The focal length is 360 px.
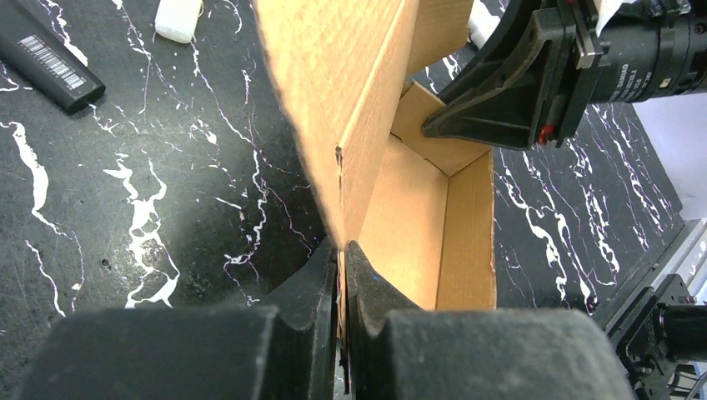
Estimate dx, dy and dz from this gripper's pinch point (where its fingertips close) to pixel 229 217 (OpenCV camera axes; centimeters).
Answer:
(-7.2, -0.9, 7.8)

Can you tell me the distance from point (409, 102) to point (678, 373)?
47.7 centimetres

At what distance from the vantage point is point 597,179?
0.467 m

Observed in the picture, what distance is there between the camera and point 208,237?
0.218 metres

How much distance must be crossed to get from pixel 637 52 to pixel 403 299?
213mm

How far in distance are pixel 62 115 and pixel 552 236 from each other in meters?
0.431

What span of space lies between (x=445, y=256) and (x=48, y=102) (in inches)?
10.64

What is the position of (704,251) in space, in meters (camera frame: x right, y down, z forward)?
(0.564, 0.075, 0.563)

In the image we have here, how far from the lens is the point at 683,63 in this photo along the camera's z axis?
196 millimetres

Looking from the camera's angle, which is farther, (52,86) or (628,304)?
(628,304)

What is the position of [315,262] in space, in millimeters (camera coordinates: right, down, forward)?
(-10, 19, 115)

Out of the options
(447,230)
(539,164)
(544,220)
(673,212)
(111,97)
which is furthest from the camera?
(673,212)

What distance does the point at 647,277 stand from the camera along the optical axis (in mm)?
464

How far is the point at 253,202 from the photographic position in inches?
9.35

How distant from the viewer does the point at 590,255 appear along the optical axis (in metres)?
0.413

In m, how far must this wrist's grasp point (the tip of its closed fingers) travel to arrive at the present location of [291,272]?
0.098

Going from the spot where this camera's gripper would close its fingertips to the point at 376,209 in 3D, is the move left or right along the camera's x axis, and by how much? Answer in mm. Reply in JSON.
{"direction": "right", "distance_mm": 24}

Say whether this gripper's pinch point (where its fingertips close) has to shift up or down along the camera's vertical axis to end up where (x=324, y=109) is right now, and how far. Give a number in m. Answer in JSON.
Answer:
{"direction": "up", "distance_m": 0.042}

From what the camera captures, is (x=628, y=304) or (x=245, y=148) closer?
(x=245, y=148)

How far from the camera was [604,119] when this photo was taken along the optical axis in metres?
0.525

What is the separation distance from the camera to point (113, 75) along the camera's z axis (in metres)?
0.216

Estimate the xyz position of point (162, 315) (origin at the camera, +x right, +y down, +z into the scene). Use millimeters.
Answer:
(-17, 10, 33)

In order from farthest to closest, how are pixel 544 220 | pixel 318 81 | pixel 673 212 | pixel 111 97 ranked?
pixel 673 212, pixel 544 220, pixel 111 97, pixel 318 81

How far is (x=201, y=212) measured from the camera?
22.0cm

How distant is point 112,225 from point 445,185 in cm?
24.5

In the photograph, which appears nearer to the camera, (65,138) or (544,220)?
(65,138)

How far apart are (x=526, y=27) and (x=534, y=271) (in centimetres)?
23.7
